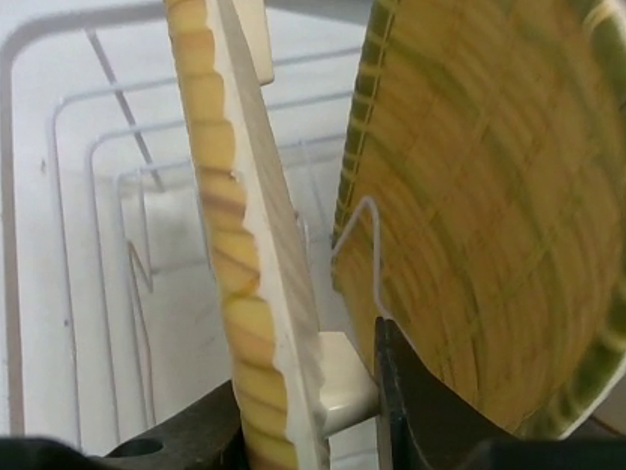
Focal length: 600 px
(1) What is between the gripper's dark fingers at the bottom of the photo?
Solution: a plate seen edge-on
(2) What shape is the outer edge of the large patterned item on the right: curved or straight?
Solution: curved
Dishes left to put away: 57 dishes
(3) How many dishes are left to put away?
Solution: 57 dishes
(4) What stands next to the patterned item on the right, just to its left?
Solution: a white wire rack
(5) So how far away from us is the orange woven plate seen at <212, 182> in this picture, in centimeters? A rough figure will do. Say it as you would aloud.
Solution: nine centimetres
